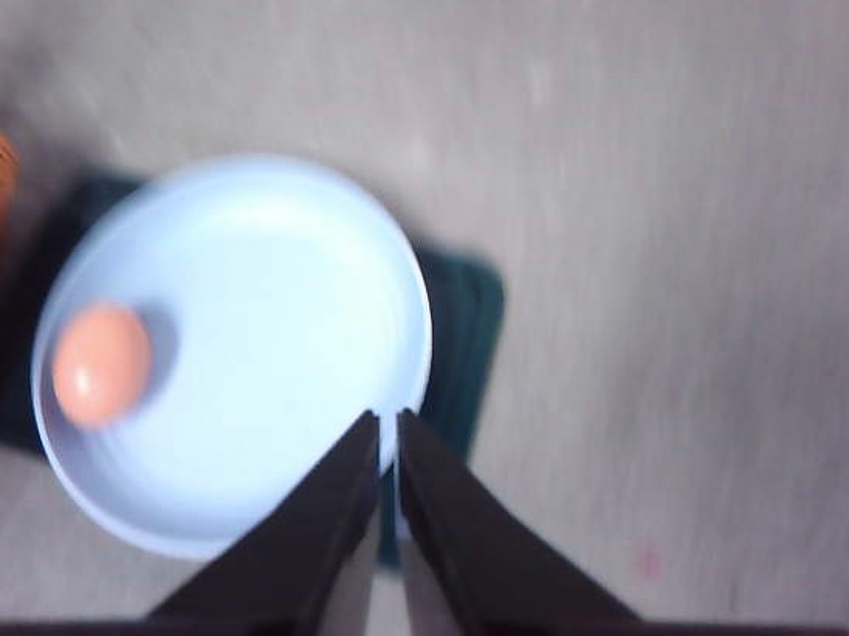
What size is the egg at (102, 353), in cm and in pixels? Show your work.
True size ≈ 5.8 cm
Edge pixels: (102, 304), (102, 424)
Apparent size = 424 - 304 = 120 px
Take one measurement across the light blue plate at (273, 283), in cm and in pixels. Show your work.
True size ≈ 19.6 cm
Edge pixels: (44, 440), (411, 253)
Apparent size = sqrt((411 - 44)^2 + (440 - 253)^2) = 412 px
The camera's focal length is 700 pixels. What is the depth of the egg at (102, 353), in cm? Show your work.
Distance from the camera = focal length * true size / apparent size = 700 * 5.8 / 120 = 33.8 cm
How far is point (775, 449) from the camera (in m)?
0.335
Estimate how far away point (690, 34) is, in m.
0.445
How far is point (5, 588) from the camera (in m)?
0.332
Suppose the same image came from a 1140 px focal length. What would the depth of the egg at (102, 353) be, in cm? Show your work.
Distance from the camera = focal length * true size / apparent size = 1140 * 5.8 / 120 = 55.1 cm
